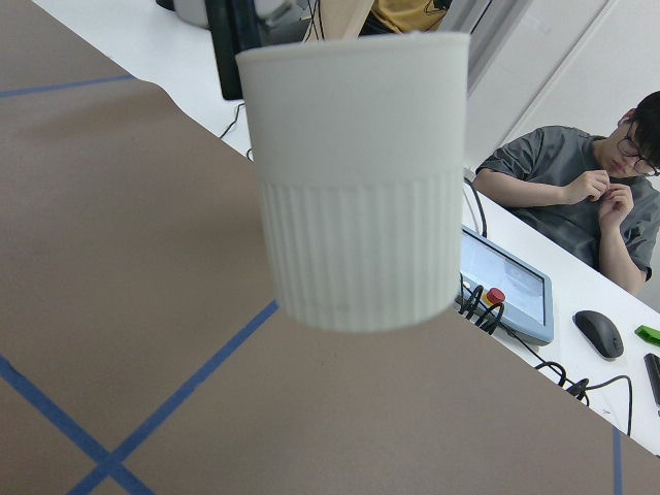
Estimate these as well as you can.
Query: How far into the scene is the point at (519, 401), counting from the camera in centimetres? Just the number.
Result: 53.6
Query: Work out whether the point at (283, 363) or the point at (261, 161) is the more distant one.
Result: point at (283, 363)
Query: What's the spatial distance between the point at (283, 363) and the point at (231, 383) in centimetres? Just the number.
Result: 5.5
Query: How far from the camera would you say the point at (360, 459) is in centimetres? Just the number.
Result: 39.6
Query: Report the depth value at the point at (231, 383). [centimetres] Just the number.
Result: 39.7
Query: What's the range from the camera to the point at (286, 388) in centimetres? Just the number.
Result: 41.6
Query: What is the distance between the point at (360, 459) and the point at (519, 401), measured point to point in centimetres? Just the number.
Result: 23.4
